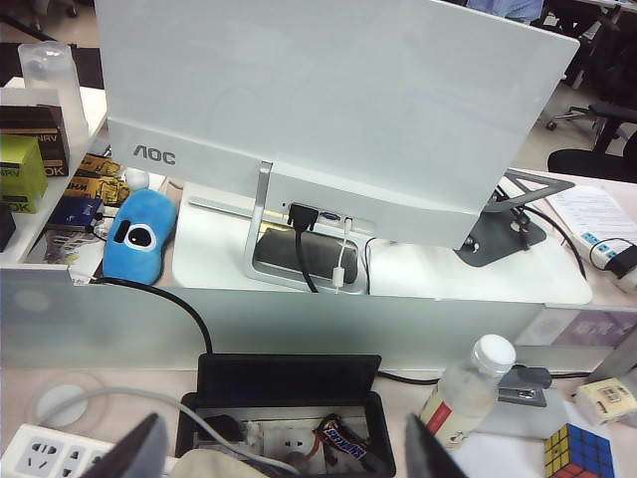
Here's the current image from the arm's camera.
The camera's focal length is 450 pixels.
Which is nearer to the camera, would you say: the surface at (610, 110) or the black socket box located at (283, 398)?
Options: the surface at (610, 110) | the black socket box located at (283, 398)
the black socket box located at (283, 398)

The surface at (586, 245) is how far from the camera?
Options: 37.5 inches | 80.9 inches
37.5 inches

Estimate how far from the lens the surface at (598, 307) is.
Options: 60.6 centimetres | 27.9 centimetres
60.6 centimetres

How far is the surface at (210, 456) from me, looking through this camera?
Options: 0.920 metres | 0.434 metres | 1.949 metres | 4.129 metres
0.434 metres

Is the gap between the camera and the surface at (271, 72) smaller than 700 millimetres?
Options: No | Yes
Yes

